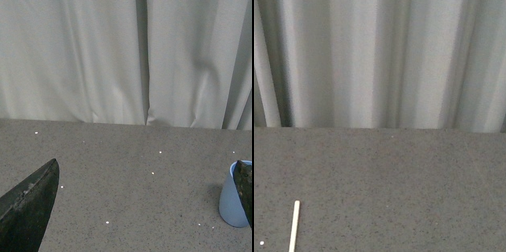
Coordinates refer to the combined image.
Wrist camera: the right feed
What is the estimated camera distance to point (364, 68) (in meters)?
0.589

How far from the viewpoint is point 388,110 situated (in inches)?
26.59

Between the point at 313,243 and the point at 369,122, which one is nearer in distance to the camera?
the point at 313,243

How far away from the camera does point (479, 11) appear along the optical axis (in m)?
0.587

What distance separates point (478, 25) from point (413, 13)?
0.124 metres

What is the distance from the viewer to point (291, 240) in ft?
1.350

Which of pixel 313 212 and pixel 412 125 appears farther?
pixel 412 125

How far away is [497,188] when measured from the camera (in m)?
0.520

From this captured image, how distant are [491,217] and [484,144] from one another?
18.1 centimetres

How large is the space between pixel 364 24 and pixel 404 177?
266 millimetres

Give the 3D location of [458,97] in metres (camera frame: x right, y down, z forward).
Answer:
(0.160, -0.059, 0.679)

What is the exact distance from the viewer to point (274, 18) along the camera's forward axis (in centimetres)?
54.5

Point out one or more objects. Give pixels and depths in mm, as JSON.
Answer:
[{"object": "chopstick", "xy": [290, 250], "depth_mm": 399}]

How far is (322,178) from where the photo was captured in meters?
0.513

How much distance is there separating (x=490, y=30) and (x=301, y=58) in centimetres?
34.5

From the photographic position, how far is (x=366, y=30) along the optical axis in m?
0.549

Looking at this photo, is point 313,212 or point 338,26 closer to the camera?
point 313,212

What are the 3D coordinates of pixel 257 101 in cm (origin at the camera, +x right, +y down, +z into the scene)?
(-24.7, -4.9, 62.4)
